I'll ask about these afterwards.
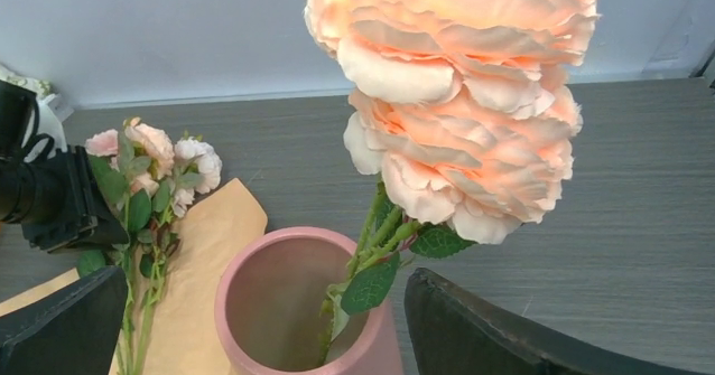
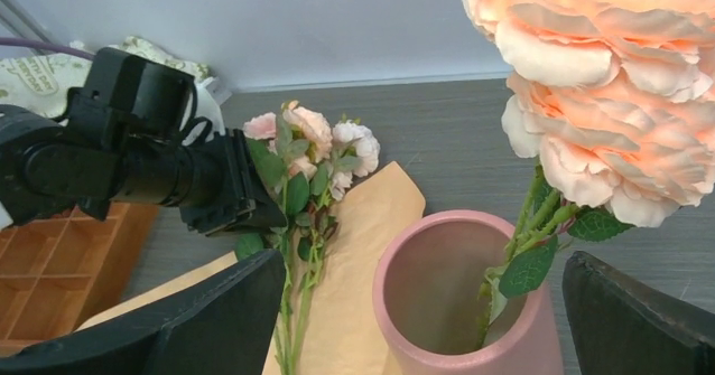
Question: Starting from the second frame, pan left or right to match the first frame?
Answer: right

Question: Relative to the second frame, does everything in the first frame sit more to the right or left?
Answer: left

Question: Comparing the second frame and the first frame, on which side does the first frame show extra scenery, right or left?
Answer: right

